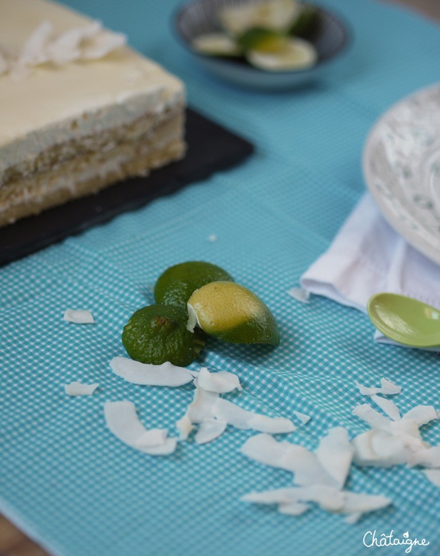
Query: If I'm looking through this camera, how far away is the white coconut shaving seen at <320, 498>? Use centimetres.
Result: The camera is 49.5 cm from the white coconut shaving seen at <320, 498>.
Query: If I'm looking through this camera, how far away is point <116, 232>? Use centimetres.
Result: The camera is 66.0 cm from point <116, 232>.
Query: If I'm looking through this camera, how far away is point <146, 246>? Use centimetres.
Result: The camera is 64.7 cm from point <146, 246>.
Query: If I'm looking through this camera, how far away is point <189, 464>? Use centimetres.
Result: The camera is 50.9 cm from point <189, 464>.
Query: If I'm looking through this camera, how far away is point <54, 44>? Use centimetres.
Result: The camera is 69.5 cm from point <54, 44>.
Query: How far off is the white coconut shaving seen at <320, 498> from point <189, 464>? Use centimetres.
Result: The distance is about 6.0 cm.
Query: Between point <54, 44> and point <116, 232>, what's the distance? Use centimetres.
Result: Estimated: 12.7 cm.
